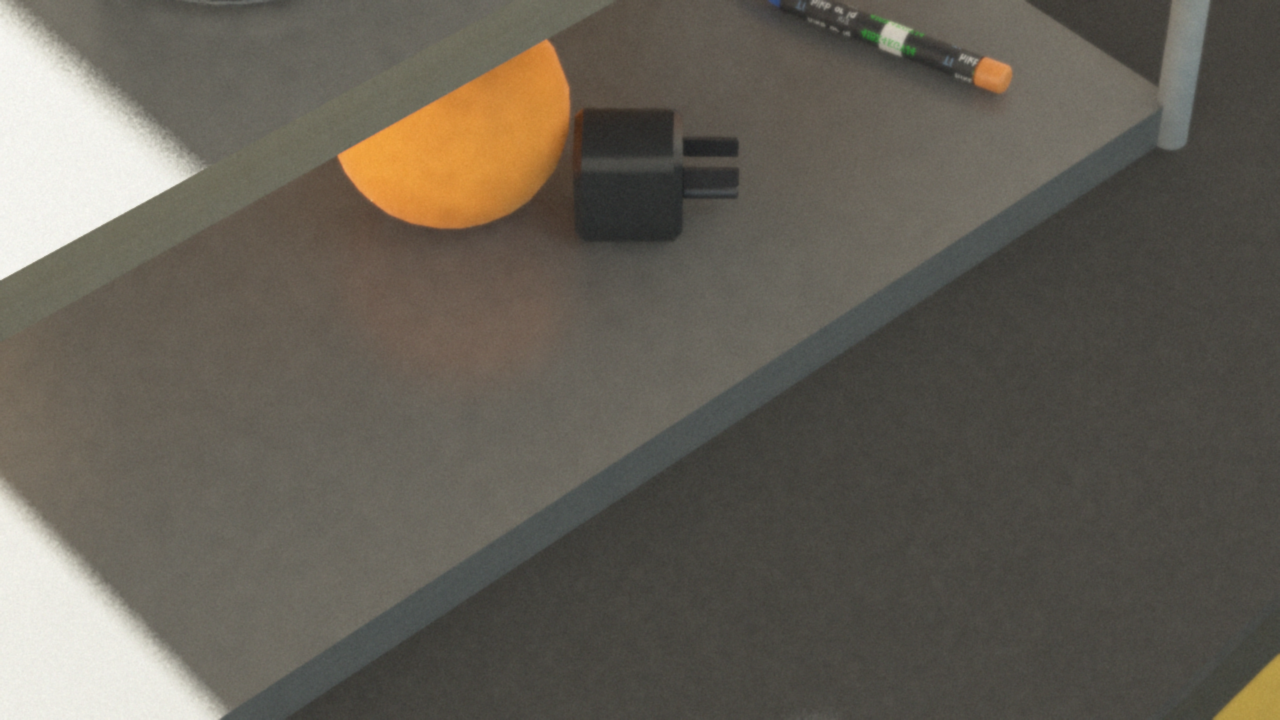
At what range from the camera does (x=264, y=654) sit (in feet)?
2.410

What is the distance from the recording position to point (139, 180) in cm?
60.5

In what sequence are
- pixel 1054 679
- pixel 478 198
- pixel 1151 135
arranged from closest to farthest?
pixel 1054 679 < pixel 478 198 < pixel 1151 135

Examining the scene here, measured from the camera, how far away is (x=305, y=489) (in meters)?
0.773

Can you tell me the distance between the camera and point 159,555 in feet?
2.485

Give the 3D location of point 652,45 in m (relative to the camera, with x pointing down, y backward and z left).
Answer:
(-0.096, -0.899, -0.004)

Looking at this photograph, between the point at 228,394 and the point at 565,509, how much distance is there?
0.100 m

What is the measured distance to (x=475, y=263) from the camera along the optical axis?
2.730 ft

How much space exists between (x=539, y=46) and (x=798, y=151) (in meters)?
0.092

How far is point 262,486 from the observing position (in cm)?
77.4

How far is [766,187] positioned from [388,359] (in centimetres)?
12.6

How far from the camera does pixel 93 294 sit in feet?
2.706

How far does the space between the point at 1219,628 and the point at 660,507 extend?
0.150 metres

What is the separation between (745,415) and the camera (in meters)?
0.811

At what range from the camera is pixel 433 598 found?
756mm

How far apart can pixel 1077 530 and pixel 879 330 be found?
90mm

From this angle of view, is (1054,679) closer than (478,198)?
Yes

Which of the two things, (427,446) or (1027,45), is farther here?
(1027,45)

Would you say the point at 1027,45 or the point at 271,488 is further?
the point at 1027,45

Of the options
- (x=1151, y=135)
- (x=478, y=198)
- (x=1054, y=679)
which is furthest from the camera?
(x=1151, y=135)

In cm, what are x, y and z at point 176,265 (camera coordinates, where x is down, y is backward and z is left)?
(-2.7, -83.3, 13.2)

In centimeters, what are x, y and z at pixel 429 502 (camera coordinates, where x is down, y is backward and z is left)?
(3.7, -76.9, 5.5)

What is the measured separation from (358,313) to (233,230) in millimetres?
51
